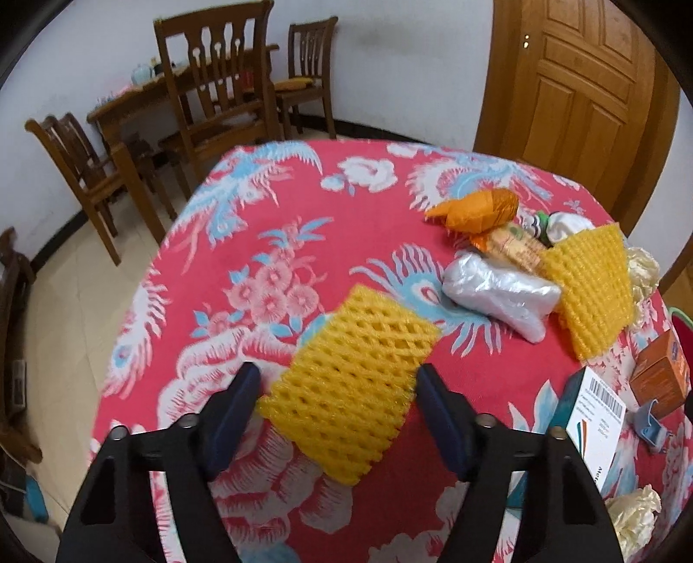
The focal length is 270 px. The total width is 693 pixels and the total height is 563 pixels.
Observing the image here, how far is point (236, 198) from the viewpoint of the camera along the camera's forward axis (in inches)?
8.95

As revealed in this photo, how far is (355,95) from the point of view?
1.372 metres

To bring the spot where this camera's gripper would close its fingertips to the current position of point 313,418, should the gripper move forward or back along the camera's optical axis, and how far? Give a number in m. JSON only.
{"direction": "back", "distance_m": 0.027}

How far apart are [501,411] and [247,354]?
0.139 meters

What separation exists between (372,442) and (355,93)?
6.102 feet

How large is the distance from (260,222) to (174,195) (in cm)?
164.0

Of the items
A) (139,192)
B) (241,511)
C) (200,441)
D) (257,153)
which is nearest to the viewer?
(200,441)

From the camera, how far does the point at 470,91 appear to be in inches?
36.83

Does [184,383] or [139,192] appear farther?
[139,192]

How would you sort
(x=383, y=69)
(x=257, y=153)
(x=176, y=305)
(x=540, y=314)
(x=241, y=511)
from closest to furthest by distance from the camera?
(x=241, y=511) < (x=540, y=314) < (x=176, y=305) < (x=257, y=153) < (x=383, y=69)

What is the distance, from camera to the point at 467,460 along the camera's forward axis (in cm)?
6.0

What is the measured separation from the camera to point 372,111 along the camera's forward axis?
1398 millimetres

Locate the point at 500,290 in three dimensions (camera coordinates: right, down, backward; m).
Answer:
(0.085, -0.003, -0.123)

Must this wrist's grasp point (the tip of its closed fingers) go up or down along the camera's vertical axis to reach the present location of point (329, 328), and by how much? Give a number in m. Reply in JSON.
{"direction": "up", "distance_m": 0.019}

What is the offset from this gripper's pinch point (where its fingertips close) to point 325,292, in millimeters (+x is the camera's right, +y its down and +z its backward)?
(-8, -37, -29)

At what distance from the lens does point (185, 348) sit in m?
0.137

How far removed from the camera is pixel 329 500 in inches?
3.63

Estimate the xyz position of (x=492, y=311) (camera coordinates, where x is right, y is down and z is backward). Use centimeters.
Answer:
(8.5, 0.8, -13.2)

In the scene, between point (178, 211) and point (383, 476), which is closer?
point (383, 476)

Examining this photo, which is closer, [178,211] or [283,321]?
[283,321]

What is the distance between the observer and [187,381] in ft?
0.411

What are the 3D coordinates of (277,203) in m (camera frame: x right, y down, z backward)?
(-0.055, -0.080, -0.218)

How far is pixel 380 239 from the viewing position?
187 millimetres

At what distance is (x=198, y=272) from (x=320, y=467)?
150 mm

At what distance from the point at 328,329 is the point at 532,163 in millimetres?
1661

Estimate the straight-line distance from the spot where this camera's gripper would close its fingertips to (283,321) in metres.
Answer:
0.042

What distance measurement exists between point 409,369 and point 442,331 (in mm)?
40
